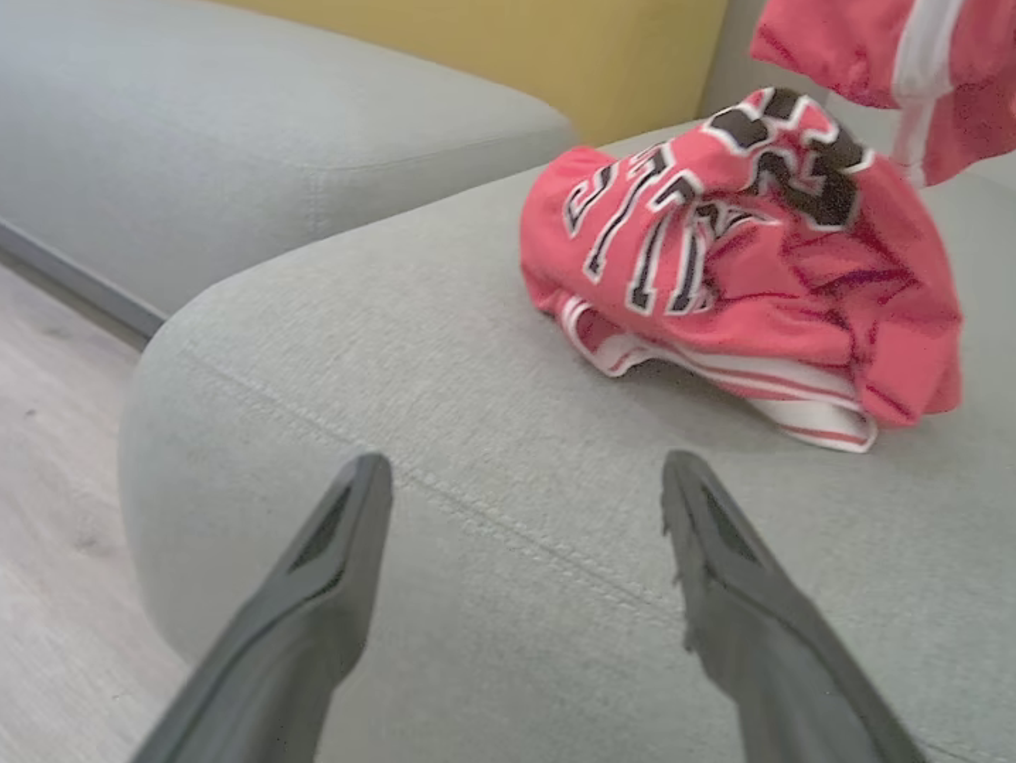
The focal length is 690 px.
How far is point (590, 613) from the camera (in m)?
0.283
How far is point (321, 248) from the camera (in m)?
0.470
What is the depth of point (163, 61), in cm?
83.1
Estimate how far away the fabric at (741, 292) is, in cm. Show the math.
True span ≈ 16.9 cm
Opposite edges: (575, 346), (934, 230)
Span in the image = sqrt((934 - 575)^2 + (346 - 230)^2) = 377 px
Depth = focal length * true span / span in the image = 690 * 16.9 / 377 = 30.9 cm
